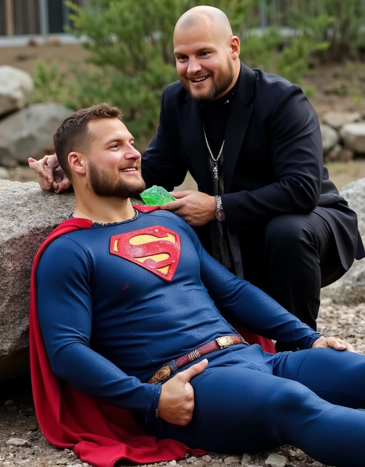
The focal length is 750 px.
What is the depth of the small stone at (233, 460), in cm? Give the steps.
Edge pixels: (223, 460), (240, 460)
Actual size ≈ 5.8 cm
Size in the image = 240 - 223 = 17 px
Distance from the camera = focal length × actual size / size in the image = 750 × 5.8 / 17 = 255.9 cm
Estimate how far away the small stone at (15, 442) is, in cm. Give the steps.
Edge pixels: (6, 441), (27, 443)
Actual size ≈ 8.3 cm
Size in the image = √((27 - 6)² + (443 - 441)²) = 21 px
Distance from the camera = focal length × actual size / size in the image = 750 × 8.3 / 21 = 296.4 cm
